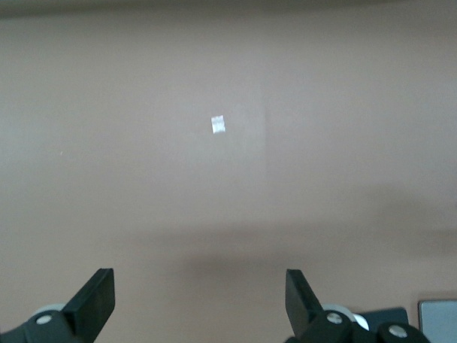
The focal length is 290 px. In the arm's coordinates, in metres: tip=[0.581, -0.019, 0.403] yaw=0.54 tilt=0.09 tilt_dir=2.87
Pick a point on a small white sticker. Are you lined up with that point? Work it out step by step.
Small white sticker: at (217, 120)
Spot straight below the gripper: (227, 192)
Error right in the image ≈ -0.015 m
Error up in the image ≈ 0.142 m
Image right, in the arm's axes = (cos(yaw), sin(yaw)) = (cos(0.54), sin(0.54)) = (0.858, 0.514)
Image up, in the arm's axes = (-sin(yaw), cos(yaw)) = (-0.514, 0.858)
Move = error right · image right + error up · image up = -0.015 · (0.858, 0.514) + 0.142 · (-0.514, 0.858) = (-0.086, 0.114) m
Goal = tip + move = (0.581, -0.019) + (-0.086, 0.114) = (0.495, 0.095) m
Length of the move = √((-0.086)² + 0.114²) = 0.143 m
Lined up (within 0.02 m)? 0.143 ≥ 0.02, so no
